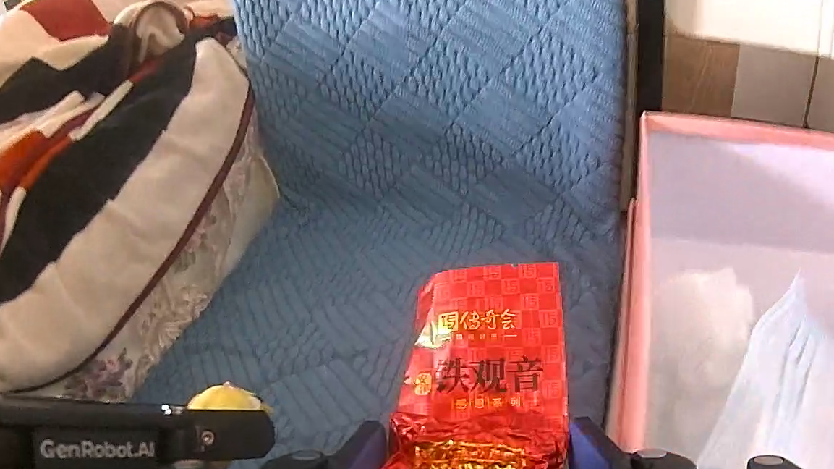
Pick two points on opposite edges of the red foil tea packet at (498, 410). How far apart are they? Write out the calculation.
Real size ≈ 4.7 cm
Opposite edges: (398, 400), (568, 417)
Size in pixels = √((568 - 398)² + (417 - 400)²) = 171 px
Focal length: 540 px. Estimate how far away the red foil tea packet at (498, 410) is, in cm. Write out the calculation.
Depth = focal length · real size / size in pixels = 540 · 4.7 / 171 = 14.8 cm
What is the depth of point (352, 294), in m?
0.459
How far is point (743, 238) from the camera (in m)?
0.426
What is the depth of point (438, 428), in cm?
13.4
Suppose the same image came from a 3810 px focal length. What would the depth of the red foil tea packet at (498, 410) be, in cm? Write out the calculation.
Depth = focal length · real size / size in pixels = 3810 · 4.7 / 171 = 104.7 cm
